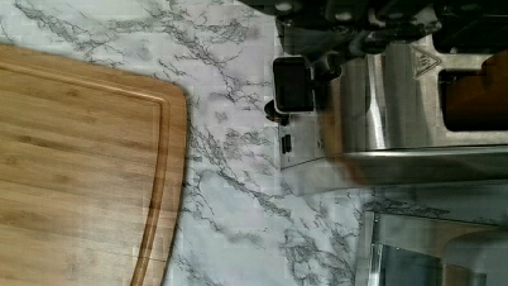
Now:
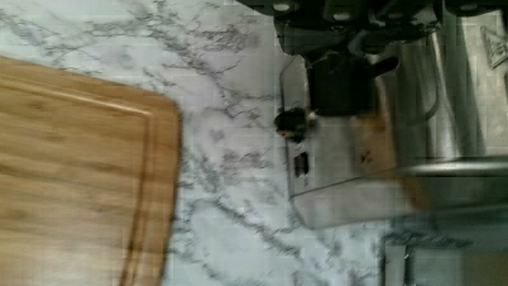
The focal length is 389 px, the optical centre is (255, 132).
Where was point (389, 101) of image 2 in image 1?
[339, 100]
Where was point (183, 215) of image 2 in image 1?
[193, 182]
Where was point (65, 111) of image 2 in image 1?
[96, 98]
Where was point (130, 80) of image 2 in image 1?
[147, 70]
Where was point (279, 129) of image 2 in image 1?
[269, 115]
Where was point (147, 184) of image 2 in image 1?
[162, 157]
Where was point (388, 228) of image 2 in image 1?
[369, 197]
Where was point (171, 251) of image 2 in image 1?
[183, 210]
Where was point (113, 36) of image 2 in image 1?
[132, 31]
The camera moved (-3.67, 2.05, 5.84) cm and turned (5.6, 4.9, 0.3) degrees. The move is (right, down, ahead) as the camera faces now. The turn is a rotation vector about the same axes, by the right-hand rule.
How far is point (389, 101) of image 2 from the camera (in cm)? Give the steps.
Same point in image 1: (339, 100)
Lens distortion: small
Corrected for the turn = (339, 100) rotated by (-5.6, -4.9, -0.3) degrees = (304, 138)
Parallax in x = 304 - 389 = -85 px
Pixels from centre = 304 - 255 = 49 px
Depth = (focal length · move right - pixels from centre · move ahead) / parallax = (389 · (-3.67) - 49 · 5.84) / (-85) = (-1427.63 - 286.16) / (-85) = -1713.79 / (-85) = 20.2 cm
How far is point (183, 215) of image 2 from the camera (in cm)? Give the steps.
Same point in image 1: (193, 182)
Lens distortion: small
Corrected for the turn = (193, 182) rotated by (-5.6, -4.9, -0.3) degrees = (157, 223)
Parallax in x = 157 - 183 = -26 px
Pixels from centre = 157 - 255 = -98 px
Depth = (focal length · move right - pixels from centre · move ahead) / parallax = (389 · (-3.67) - (-98) · 5.84) / (-26) = (-1427.63 - (-572.32)) / (-26) = -855.31 / (-26) = 32.9 cm
